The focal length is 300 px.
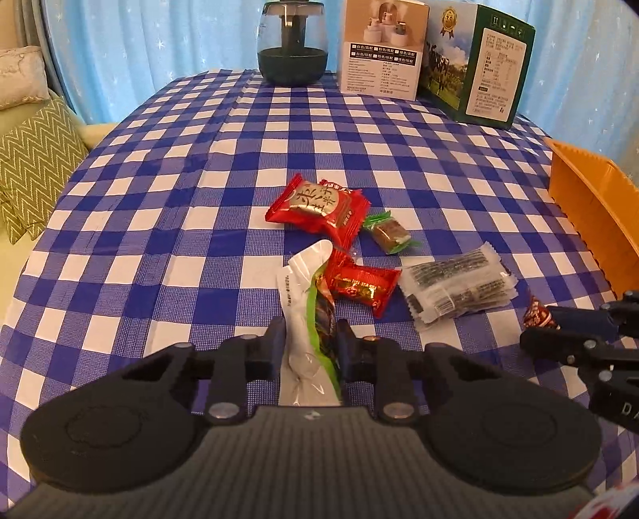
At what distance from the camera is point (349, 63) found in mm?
411

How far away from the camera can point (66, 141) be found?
2.353 feet

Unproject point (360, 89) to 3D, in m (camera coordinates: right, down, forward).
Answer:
(0.082, -0.273, 0.442)

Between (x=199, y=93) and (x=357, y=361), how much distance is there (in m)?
0.520

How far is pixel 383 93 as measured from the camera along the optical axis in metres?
0.445

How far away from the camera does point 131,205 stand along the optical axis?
0.789ft

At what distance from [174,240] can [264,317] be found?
3.91 inches

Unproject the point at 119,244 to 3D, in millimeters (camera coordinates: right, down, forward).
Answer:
(-158, -7, 210)

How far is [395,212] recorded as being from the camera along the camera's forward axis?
24.7cm

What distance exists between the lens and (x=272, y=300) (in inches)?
7.29

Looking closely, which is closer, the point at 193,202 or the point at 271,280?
the point at 271,280

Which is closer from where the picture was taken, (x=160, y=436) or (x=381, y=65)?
(x=160, y=436)

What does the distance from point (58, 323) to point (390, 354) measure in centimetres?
22.4

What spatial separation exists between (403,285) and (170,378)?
148 millimetres

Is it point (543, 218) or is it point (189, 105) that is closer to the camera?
point (543, 218)

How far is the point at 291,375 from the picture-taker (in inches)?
5.07

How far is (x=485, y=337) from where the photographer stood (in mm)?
169
